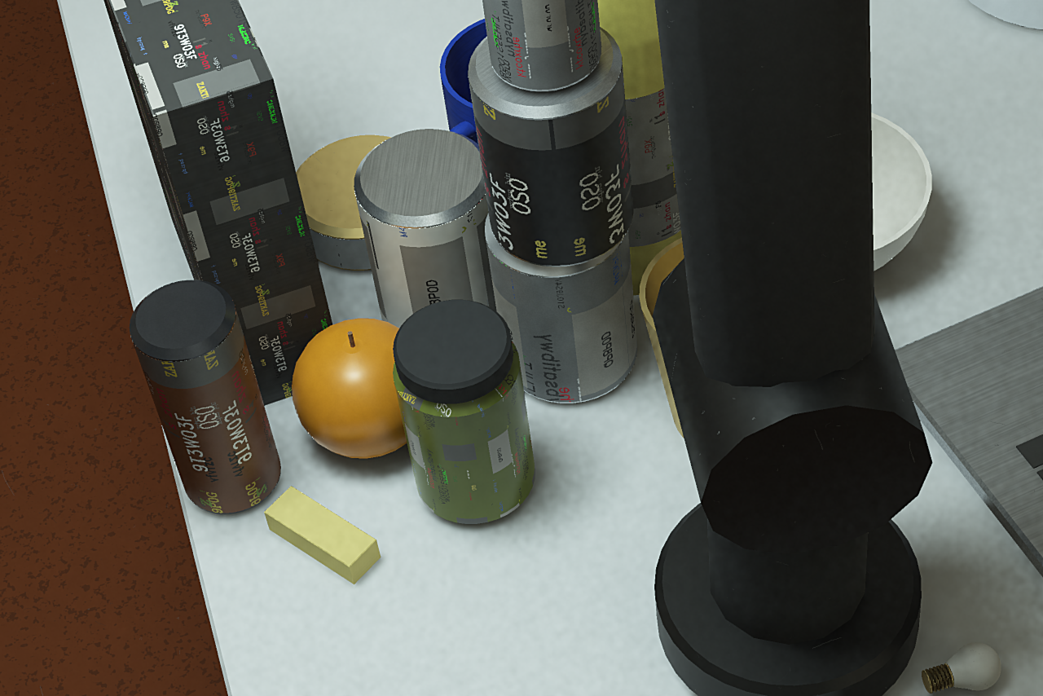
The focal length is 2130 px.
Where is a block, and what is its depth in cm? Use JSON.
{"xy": [323, 535], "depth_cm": 109.9}
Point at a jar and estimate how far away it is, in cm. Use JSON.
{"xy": [464, 411], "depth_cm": 104.1}
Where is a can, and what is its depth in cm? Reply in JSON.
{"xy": [206, 394], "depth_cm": 105.7}
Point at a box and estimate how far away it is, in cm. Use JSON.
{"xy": [226, 170], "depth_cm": 105.0}
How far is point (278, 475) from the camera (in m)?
1.14
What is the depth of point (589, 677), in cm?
104.8
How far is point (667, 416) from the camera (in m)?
1.15
